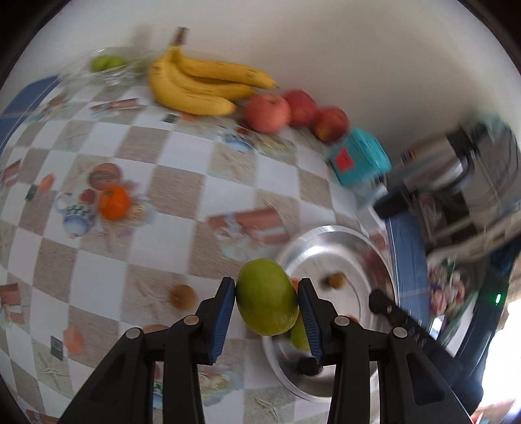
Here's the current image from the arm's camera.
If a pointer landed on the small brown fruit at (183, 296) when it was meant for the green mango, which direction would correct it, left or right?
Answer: right
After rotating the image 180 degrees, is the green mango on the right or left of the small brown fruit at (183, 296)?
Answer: left
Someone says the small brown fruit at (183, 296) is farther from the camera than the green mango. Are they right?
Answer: yes
